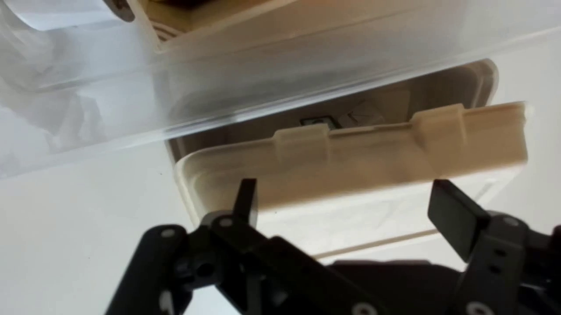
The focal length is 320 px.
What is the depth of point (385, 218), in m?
0.221
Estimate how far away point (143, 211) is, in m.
0.298
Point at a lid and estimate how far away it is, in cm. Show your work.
Position in the image: (367, 170)
Edges: (186, 208), (526, 159)
Apparent size = sqrt((526 - 186)^2 + (208 - 159)^2) = 344 px
Actual size: about 20.4 cm
Depth = focal length * actual size / apparent size = 320 * 20.4 / 344 = 19.0 cm
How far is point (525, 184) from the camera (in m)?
0.408
